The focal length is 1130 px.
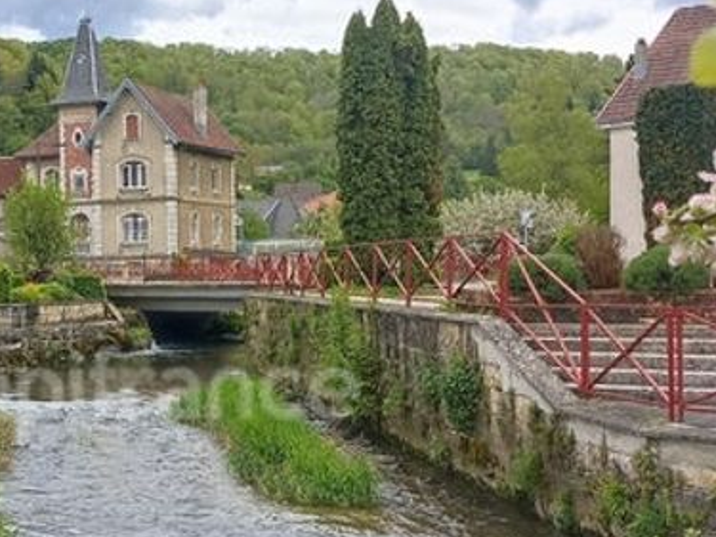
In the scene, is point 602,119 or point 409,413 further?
point 602,119

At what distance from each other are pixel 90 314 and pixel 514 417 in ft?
76.2

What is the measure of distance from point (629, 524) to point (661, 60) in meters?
19.2

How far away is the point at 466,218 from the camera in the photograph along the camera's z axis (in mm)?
35027

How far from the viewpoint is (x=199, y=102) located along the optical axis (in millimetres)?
54117

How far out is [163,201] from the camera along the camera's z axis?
2012 inches

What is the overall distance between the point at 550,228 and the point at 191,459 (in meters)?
21.4

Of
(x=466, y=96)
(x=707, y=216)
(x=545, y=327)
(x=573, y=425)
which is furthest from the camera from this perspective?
(x=466, y=96)

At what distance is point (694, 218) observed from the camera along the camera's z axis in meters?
2.46

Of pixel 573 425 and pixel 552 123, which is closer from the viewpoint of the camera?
pixel 573 425

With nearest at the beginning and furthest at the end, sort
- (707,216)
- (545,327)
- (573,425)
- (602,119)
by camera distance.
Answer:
(707,216) → (573,425) → (545,327) → (602,119)

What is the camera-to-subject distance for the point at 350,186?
3405cm

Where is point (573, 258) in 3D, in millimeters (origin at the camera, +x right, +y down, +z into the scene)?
(2735, -106, 15637)

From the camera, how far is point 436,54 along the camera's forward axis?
41077mm

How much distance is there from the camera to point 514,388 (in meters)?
11.8

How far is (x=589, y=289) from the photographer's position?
15.6 meters

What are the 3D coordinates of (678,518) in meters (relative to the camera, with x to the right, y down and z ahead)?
(2.28, 1.83, 8.74)

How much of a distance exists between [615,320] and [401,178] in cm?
2008

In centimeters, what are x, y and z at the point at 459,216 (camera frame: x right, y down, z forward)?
(292, -153, 3557)

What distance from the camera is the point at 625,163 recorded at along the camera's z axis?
1090 inches

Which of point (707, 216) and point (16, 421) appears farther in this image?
point (16, 421)

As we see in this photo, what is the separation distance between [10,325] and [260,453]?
1800cm

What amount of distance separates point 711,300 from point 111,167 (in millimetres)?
40378
